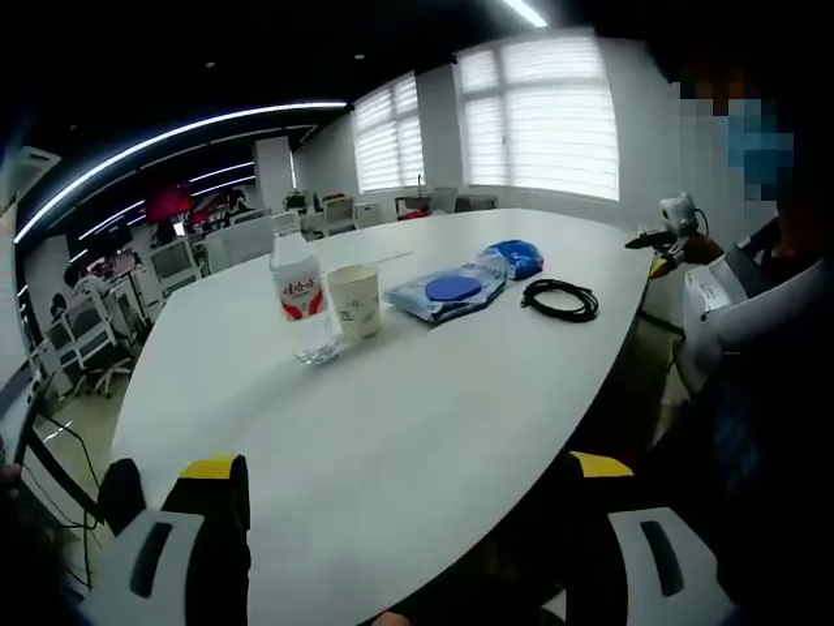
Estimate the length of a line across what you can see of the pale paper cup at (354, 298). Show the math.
Real size ≈ 9.8 cm
Endpoints: (351, 266), (358, 338)
Size in pixels = √((358 − 351)² + (338 − 266)²) = 72 px
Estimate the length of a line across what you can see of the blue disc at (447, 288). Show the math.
Real size ≈ 9.4 cm
Endpoints: (425, 288), (481, 288)
Size in pixels = 481 − 425 = 56 px
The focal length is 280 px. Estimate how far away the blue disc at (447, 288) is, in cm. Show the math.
Distance = focal length × real size / size in pixels = 280 × 9.4 / 56 = 47.0 cm
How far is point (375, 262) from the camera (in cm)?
67.3
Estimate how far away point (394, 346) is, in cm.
34.1
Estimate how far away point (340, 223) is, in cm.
319.9
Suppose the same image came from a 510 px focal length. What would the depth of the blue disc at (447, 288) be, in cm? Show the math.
Distance = focal length × real size / size in pixels = 510 × 9.4 / 56 = 85.6 cm
